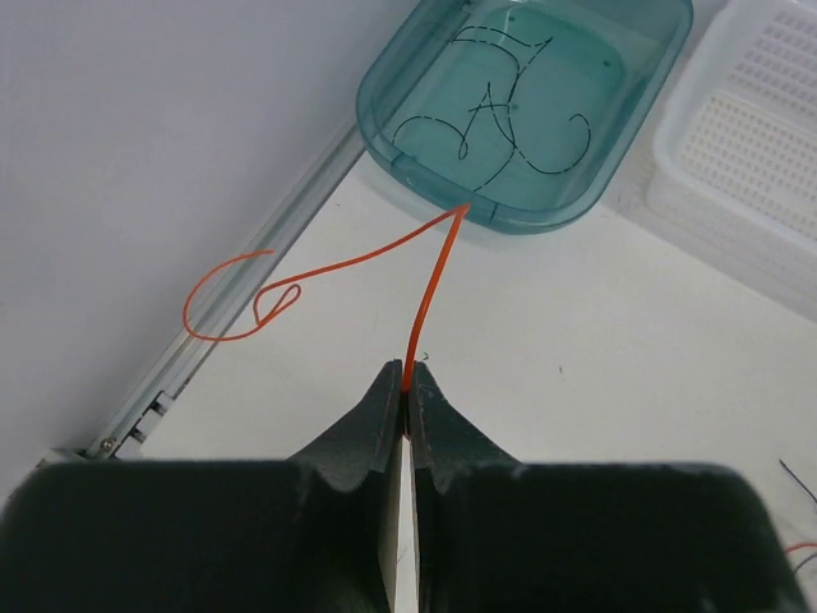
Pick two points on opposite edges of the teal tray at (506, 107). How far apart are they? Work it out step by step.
Real span: about 27.0 cm
Opposite edges: (358, 116), (645, 116)
Span in the image = 645 - 358 = 287 px
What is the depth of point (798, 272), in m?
0.440
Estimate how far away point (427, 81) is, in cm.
57.1
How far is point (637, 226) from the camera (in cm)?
52.7
